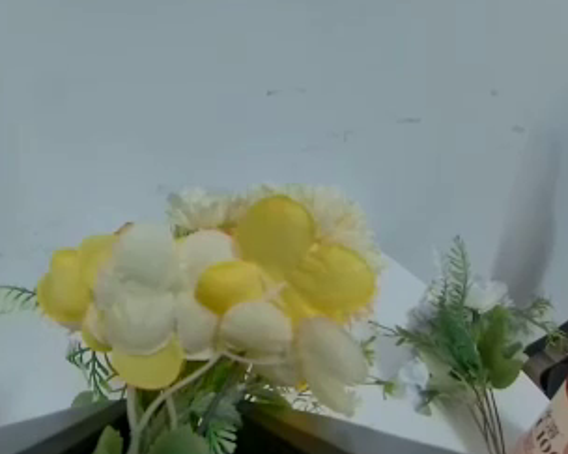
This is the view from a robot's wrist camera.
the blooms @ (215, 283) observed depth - 0.07 meters
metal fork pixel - not in this picture
